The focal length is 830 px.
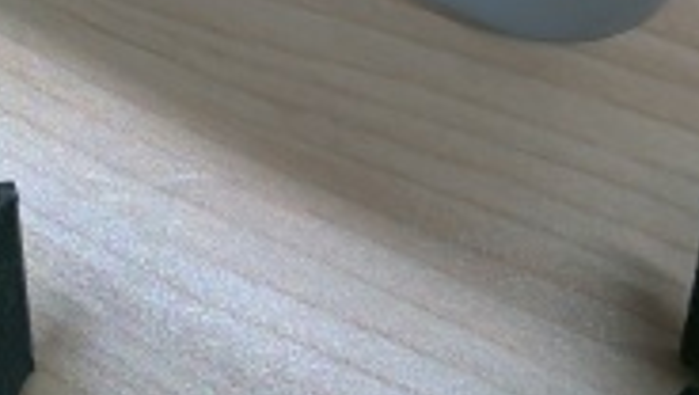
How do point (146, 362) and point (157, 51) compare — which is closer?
point (146, 362)

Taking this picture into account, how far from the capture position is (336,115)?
0.386ft

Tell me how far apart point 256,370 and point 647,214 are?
5.6 cm

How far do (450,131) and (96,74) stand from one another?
5.2cm

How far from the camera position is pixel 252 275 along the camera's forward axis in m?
0.106

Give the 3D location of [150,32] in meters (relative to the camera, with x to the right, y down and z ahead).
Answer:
(-0.030, -0.025, 0.122)

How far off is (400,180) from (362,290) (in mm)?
17

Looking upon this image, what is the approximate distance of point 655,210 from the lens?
11.4 cm

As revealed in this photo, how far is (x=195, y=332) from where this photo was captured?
102mm

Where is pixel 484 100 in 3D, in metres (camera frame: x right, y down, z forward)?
(0.019, -0.014, 0.120)

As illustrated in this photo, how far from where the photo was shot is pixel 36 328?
101mm

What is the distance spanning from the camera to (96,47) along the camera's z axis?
0.120 meters

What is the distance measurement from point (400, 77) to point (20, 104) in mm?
55

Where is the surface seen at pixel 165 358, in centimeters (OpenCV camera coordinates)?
(-2.3, 2.0, 10.0)

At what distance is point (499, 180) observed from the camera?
0.375 ft

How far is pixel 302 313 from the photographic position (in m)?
0.104

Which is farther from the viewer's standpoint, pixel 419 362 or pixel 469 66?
pixel 469 66

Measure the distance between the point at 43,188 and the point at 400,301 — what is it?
5.0cm

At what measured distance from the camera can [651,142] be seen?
119 millimetres

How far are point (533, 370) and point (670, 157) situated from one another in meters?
0.038
